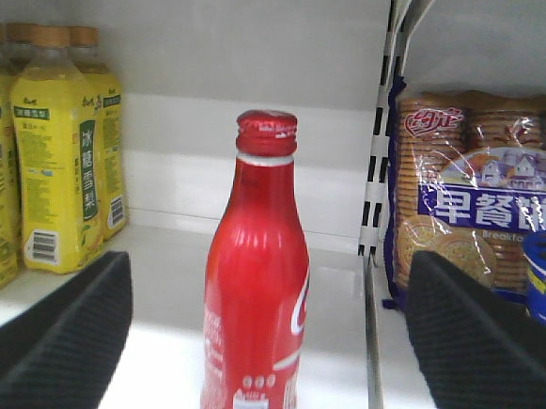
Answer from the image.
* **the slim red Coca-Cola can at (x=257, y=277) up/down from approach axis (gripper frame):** 6cm down.
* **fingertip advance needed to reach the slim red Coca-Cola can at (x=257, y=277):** 8cm.
